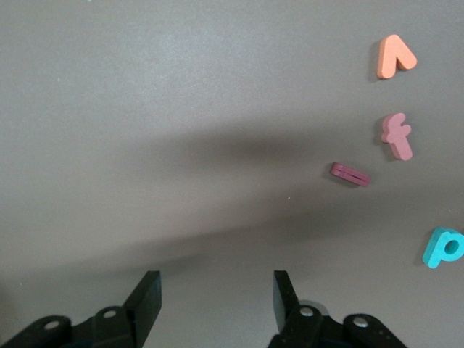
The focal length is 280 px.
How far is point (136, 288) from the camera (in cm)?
13.4
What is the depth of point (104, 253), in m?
0.211
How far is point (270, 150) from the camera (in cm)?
19.5
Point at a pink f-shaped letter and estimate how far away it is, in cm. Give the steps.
Position in the image: (395, 133)
Edge pixels: (395, 113), (397, 158)
Size in pixels = √((397 - 395)² + (158 - 113)²) = 45 px
True size ≈ 3.1 cm
Distance from the camera = focal length · true size / size in pixels = 280 · 3.1 / 45 = 19.3 cm
